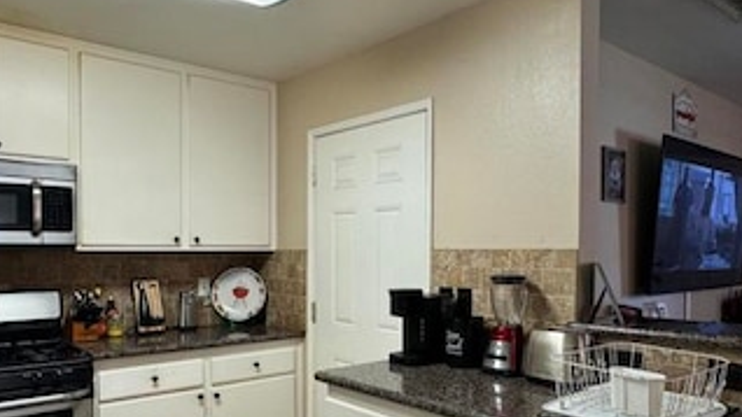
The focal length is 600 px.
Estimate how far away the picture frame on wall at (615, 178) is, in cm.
297.1
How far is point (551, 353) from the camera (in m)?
2.034
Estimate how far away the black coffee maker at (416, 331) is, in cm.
235.7
